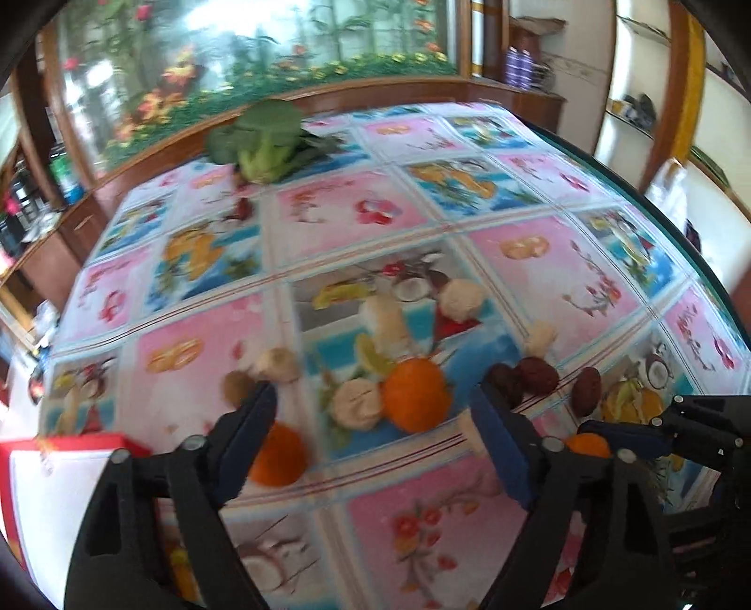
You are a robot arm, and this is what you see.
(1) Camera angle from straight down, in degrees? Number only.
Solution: 38
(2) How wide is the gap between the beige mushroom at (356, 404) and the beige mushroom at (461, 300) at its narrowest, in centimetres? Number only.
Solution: 6.6
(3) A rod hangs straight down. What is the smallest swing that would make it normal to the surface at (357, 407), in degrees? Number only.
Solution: 19
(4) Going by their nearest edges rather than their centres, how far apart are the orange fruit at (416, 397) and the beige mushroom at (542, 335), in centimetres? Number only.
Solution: 5.7
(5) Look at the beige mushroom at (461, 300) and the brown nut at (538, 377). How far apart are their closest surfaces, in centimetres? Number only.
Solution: 4.0
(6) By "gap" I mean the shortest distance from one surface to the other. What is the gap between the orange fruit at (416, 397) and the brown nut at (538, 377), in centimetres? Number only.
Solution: 4.5
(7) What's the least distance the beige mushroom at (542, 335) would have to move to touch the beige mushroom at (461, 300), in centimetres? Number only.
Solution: 3.3
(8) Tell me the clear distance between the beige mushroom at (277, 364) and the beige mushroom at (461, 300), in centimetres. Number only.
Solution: 9.1
